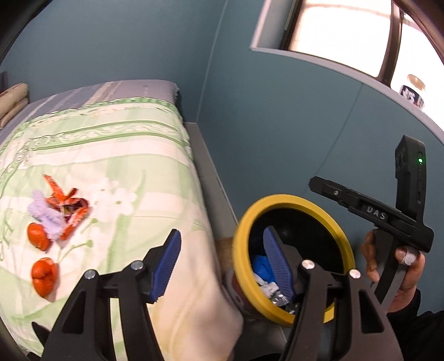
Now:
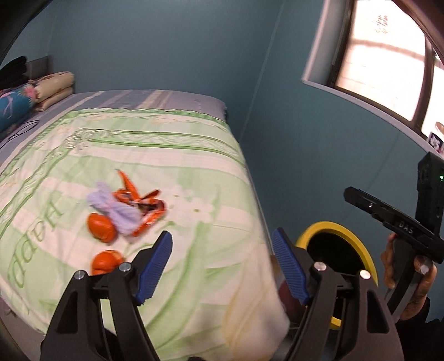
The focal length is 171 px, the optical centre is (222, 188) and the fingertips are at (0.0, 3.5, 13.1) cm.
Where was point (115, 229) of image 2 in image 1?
[46, 235]
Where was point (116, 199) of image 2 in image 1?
[47, 205]
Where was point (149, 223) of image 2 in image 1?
[74, 224]
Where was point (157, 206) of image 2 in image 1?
[81, 204]
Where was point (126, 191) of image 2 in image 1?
[54, 195]
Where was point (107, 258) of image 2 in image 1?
[40, 266]
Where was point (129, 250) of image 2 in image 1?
[61, 254]
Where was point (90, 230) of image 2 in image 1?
[30, 240]
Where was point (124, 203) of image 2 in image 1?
[52, 207]
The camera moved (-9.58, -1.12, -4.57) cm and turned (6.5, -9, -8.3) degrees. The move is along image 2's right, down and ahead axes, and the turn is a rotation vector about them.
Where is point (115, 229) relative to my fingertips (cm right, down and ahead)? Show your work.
Match in image 1: (46, 235)
Lens distortion: too large to triangulate
Estimated depth ≈ 25.3 cm
Right of the camera ≈ -18.8 cm
Down from the camera ≈ 7.1 cm
From the fingertips = (right, down, depth) − fingertips = (-18.8, 7.1, 25.3) − (0.0, 3.5, 13.1) = (-18.8, 3.6, 12.2) cm
Between the fingers? no
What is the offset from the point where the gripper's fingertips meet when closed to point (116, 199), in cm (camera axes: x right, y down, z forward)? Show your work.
Match in image 1: (47, 205)
Lens distortion: too large to triangulate
Estimated depth ≈ 29.0 cm
Right of the camera ≈ -20.8 cm
Down from the camera ≈ 2.1 cm
From the fingertips = (right, down, depth) − fingertips = (-20.8, 2.1, 29.0) − (0.0, 3.5, 13.1) = (-20.8, -1.4, 15.9) cm
Between the fingers? no
